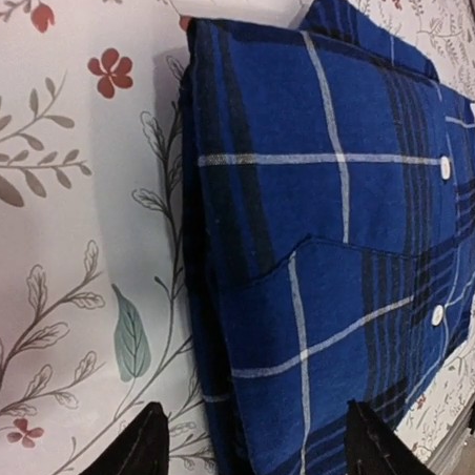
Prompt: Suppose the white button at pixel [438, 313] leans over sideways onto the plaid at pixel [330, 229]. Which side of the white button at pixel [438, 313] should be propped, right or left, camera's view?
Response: Left

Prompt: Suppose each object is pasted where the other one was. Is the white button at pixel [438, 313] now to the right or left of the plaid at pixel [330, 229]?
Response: Left

